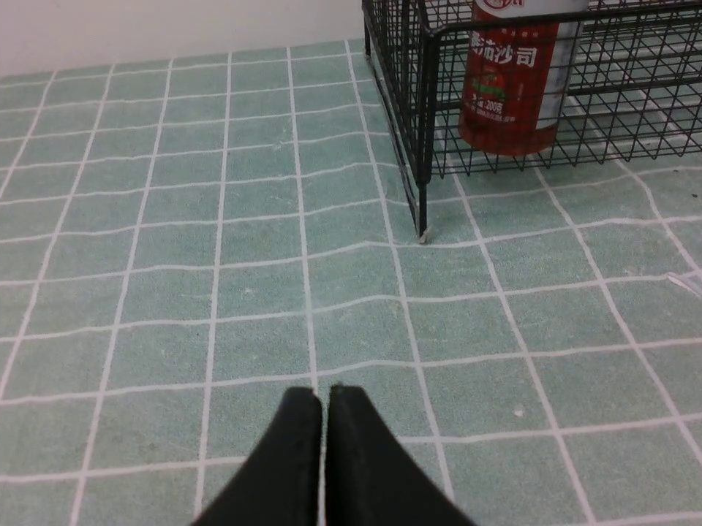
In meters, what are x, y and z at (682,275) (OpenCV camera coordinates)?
(0.161, 0.006, 0.333)

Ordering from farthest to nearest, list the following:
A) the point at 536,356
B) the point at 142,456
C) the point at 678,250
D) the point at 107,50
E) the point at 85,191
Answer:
1. the point at 107,50
2. the point at 85,191
3. the point at 678,250
4. the point at 536,356
5. the point at 142,456

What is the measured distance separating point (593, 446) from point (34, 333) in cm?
25.9

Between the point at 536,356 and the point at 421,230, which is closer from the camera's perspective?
the point at 536,356

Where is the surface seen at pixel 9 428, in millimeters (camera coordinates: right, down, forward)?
(-147, 71, 277)

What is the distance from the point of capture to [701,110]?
450 mm

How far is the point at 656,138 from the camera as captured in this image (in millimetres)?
425

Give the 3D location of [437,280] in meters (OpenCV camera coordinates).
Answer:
(0.044, 0.009, 0.337)

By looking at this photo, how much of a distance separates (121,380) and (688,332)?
0.255 m

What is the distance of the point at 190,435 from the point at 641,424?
0.182 metres

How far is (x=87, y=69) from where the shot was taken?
1.759 ft

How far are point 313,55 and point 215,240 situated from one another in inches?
9.28

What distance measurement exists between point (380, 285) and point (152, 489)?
0.477ft

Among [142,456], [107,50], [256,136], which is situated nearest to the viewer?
[142,456]

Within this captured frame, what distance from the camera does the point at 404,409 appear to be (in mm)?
279

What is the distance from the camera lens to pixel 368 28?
1.671 feet

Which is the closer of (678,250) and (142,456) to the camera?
(142,456)

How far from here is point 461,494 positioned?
0.250m

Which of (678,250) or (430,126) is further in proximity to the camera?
(678,250)

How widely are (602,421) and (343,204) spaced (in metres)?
0.184

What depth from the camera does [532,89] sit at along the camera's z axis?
1.046 ft

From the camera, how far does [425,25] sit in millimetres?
280

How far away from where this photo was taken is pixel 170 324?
320 millimetres
